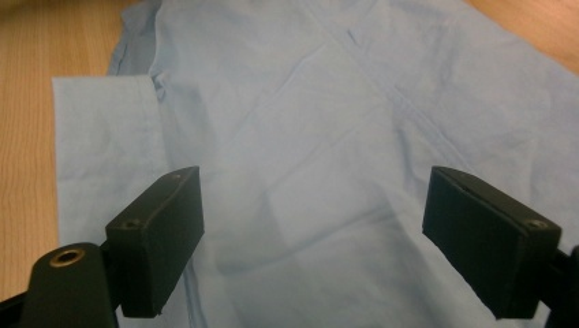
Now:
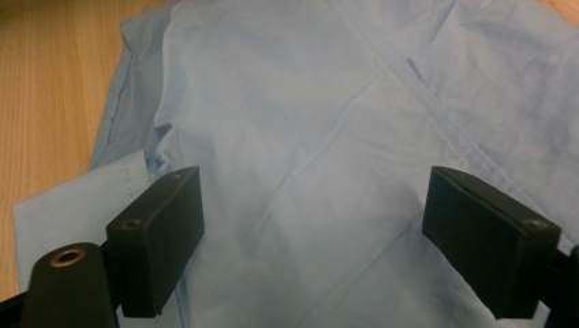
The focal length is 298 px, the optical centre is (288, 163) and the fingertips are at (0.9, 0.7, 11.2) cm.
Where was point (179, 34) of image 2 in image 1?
[169, 13]
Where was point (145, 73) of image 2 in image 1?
[140, 46]
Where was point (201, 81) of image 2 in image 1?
[187, 50]
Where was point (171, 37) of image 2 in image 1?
[162, 16]
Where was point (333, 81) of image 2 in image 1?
[291, 49]
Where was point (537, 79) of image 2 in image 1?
[436, 38]
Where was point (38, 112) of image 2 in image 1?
[51, 69]
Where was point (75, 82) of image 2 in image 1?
[82, 56]
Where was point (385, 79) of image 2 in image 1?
[330, 46]
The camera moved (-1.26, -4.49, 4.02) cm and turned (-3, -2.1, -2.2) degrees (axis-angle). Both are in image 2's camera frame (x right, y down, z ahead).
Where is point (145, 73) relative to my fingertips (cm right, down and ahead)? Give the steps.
Same point in image 1: (140, 46)
Lens distortion: small
With the camera's turn undone = (140, 46) rotated by (3, 2.1, 2.2) degrees = (155, 24)
Disparity in y = 24 - 73 = -49 px
Pixels from centre = 24 - 163 = -139 px
Depth = (focal length * move down - pixels from centre * move ahead) / disparity = (298 * (-4.49) - (-139) * 4.02) / (-49) = (-1338.02 - (-558.78)) / (-49) = -779.24 / (-49) = 15.9 cm
Right of the camera = (x - centre x) * depth / focal length = (145 - 288) * 15.9 / 298 = -7.6 cm
Down from the camera = (y - centre y) * depth / focal length = (73 - 163) * 15.9 / 298 = -4.8 cm
From the fingertips = (right, down, depth) - fingertips = (-7.6, -4.8, 15.9) - (0.9, 0.7, 11.2) = (-8.5, -5.5, 4.7) cm
Between the fingers? no
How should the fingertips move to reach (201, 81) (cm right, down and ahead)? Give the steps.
Same point in image 1: (187, 50)
Lens distortion: small
With the camera's turn undone = (187, 50) rotated by (3, 2.1, 2.2) degrees = (202, 30)
Disparity in y = 30 - 81 = -51 px
Pixels from centre = 30 - 163 = -133 px
Depth = (focal length * move down - pixels from centre * move ahead) / disparity = (298 * (-4.49) - (-133) * 4.02) / (-51) = (-1338.02 - (-534.66)) / (-51) = -803.36 / (-51) = 15.8 cm
Right of the camera = (x - centre x) * depth / focal length = (201 - 288) * 15.8 / 298 = -4.6 cm
Down from the camera = (y - centre y) * depth / focal length = (81 - 163) * 15.8 / 298 = -4.3 cm
From the fingertips = (right, down, depth) - fingertips = (-4.6, -4.3, 15.8) - (0.9, 0.7, 11.2) = (-5.5, -5.0, 4.6) cm
Between the fingers? no
